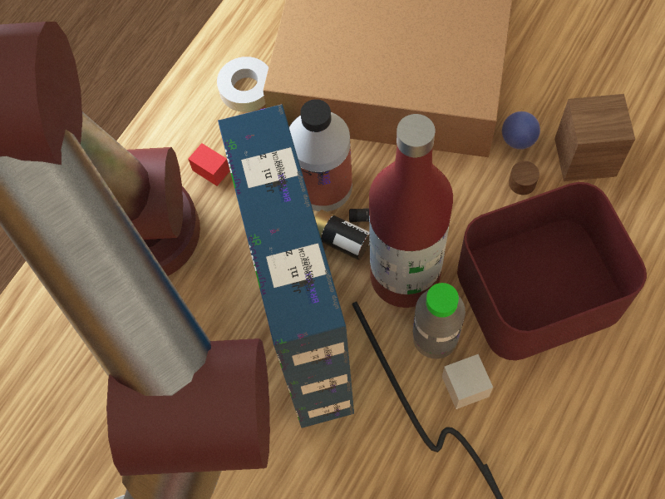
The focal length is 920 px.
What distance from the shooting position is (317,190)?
0.99m

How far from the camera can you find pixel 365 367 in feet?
3.14

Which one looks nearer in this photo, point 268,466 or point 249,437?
point 249,437

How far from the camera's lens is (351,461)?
91.9cm

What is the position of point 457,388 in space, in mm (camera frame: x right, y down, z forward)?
(124, 138, 907)

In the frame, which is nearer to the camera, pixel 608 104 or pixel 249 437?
pixel 249 437

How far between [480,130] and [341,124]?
0.17 m

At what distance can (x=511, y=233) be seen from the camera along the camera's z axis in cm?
99.5

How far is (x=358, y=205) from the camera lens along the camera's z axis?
1.03 m

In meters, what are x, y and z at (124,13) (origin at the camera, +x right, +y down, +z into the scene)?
(-0.489, -0.553, 2.151)

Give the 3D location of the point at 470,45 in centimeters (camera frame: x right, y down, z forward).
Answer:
(15.3, -22.7, 102.0)

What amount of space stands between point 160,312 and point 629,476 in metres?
0.53

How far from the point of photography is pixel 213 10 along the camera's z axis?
7.031ft

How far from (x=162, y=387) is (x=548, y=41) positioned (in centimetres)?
71.1

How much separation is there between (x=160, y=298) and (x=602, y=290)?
54.2 centimetres

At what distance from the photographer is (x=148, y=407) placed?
2.023ft

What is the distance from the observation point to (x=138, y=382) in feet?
2.02

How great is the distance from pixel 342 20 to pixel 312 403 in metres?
0.44

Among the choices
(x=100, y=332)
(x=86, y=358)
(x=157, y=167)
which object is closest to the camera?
(x=100, y=332)

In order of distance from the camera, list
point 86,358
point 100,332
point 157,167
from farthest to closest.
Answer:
point 86,358 > point 157,167 > point 100,332

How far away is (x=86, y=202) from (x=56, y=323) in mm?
443

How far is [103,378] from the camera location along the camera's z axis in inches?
38.00
